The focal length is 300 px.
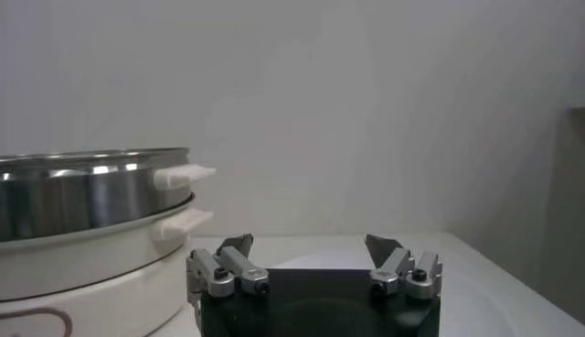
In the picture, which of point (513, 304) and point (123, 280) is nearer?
point (123, 280)

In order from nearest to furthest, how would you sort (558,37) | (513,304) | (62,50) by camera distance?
(513,304)
(558,37)
(62,50)

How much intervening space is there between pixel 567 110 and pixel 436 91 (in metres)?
0.274

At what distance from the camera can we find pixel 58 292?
0.294 m

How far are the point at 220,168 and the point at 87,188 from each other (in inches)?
16.39

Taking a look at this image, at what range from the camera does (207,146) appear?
70.0 centimetres

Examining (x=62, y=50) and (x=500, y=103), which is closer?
(x=500, y=103)

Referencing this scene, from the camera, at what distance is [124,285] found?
32.2cm

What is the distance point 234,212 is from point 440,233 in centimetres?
47.7

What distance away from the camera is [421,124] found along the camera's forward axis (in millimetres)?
656

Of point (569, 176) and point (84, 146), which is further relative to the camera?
point (84, 146)

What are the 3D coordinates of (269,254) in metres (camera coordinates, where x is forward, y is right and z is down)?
(0.602, -0.054, 0.169)

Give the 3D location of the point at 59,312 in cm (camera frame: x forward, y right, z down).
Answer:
(29.1, -23.1, 14.0)

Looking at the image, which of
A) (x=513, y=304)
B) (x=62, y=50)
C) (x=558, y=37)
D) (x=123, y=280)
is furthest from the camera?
(x=62, y=50)

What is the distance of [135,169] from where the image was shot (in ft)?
1.066

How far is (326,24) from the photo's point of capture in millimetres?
644

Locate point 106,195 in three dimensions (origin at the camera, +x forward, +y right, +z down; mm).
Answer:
(301, -192, 26)

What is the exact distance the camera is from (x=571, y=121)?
63.1 cm

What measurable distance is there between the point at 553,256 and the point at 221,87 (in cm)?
84.2

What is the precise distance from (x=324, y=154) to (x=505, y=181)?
40.7cm

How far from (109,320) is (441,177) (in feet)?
2.123

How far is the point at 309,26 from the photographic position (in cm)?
64.8

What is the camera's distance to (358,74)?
0.653m
